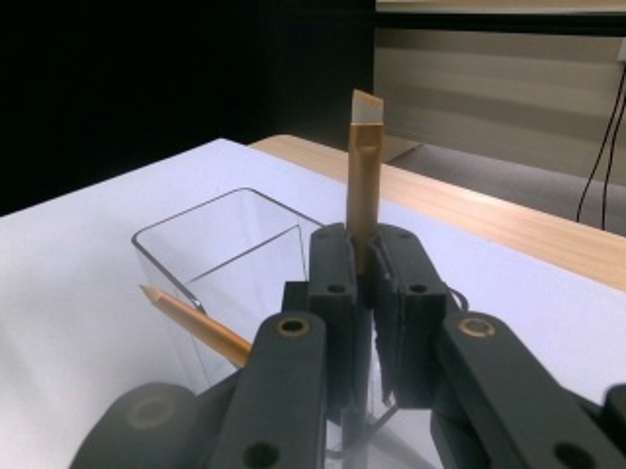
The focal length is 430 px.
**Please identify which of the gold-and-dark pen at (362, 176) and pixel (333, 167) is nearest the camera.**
gold-and-dark pen at (362, 176)

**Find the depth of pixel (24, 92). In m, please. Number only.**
0.704

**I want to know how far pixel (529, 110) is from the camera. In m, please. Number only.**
1.283

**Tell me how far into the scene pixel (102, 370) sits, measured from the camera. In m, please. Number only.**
0.254

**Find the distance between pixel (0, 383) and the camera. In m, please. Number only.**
0.254

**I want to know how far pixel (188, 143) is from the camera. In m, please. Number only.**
0.934

